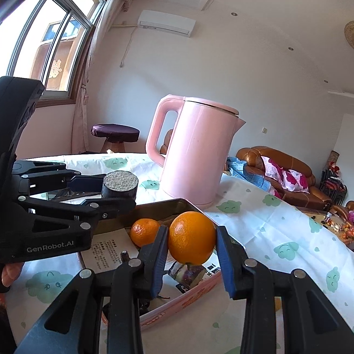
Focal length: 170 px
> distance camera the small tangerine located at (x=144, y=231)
21.1 centimetres.
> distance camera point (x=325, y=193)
260.7 centimetres.
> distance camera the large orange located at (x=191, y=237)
10.4 centimetres.
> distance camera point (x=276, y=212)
33.9 centimetres.
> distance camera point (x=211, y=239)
10.6 centimetres.
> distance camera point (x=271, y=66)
208.5 centimetres.
